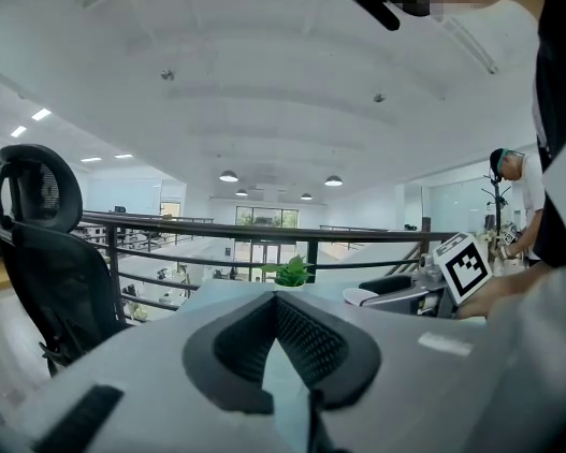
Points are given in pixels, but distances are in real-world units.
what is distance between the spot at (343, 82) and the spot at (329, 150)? 265 cm.
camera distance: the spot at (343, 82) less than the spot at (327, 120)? Yes.
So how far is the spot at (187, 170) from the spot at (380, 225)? 633 cm.
